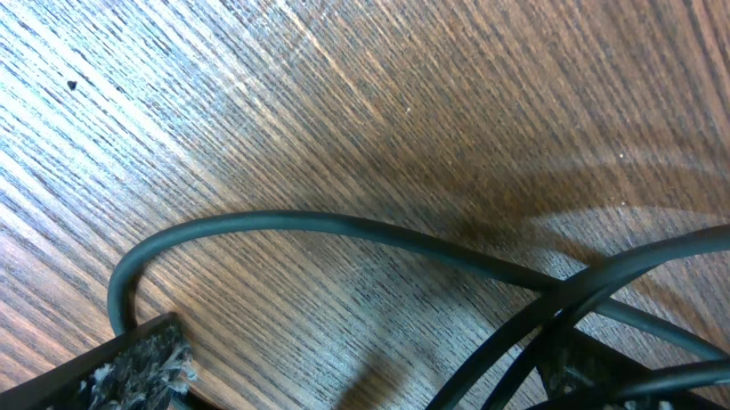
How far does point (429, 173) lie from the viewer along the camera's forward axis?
0.263 ft

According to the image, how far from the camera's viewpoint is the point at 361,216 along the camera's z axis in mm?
84

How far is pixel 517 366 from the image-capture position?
3.83 inches

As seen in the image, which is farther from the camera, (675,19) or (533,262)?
(533,262)

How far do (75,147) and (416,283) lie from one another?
0.268ft

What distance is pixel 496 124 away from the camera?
76mm

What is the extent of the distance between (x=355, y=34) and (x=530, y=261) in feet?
0.213

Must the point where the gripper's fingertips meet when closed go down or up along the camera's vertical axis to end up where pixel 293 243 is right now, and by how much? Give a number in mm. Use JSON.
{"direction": "up", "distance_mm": 25}

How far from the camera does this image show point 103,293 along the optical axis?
0.093m

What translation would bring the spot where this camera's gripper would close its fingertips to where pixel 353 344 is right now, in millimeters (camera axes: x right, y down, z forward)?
(-2, 4, 4)

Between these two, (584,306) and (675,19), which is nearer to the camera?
(675,19)

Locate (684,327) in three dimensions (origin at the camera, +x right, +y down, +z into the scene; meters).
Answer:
(0.085, 0.032, 0.098)

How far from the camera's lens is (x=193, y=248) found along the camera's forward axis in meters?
0.088

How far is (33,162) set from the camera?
79 millimetres

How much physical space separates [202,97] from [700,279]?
0.409 ft

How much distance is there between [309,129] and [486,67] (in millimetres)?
37

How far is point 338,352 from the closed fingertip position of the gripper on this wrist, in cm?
1.0

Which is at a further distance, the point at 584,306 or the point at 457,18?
the point at 584,306

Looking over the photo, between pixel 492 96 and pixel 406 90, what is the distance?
1.7 cm

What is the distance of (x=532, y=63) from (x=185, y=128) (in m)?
0.071

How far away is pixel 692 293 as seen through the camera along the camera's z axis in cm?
9.3

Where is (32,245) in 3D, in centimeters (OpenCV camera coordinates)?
(-7.9, 0.9, 8.7)

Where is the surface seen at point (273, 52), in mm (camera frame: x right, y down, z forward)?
(-18, -29, 71)

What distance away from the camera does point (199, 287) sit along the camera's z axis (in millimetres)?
92

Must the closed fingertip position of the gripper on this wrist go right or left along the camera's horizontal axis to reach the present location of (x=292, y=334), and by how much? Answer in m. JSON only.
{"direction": "left", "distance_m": 0.018}
